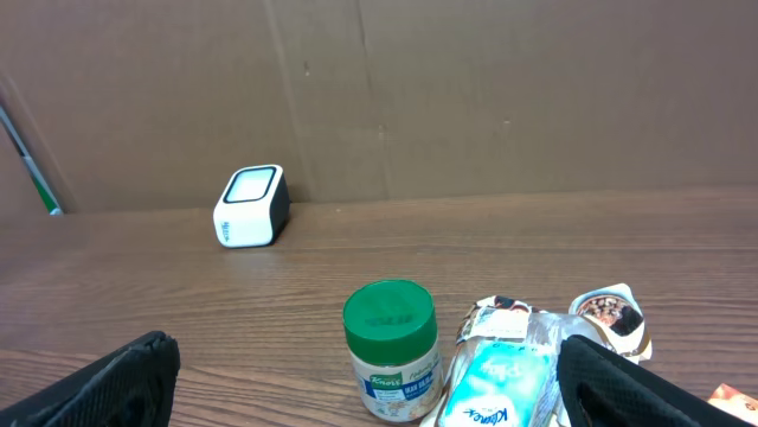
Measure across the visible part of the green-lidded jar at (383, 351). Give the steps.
True size ≈ 5.9 cm
Edge pixels: (350, 356), (437, 345)
Size in pixels = √((437 − 350)² + (356 − 345)²) = 88 px
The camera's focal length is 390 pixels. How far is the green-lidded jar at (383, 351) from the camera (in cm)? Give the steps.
Distance from the camera = focal length × true size ÷ size in pixels = 390 × 5.9 ÷ 88 = 26.1 cm
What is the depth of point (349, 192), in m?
0.681
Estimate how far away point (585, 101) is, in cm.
52.6
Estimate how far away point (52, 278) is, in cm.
58.7
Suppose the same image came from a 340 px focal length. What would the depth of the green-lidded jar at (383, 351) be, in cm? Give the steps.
Distance from the camera = focal length × true size ÷ size in pixels = 340 × 5.9 ÷ 88 = 22.8 cm
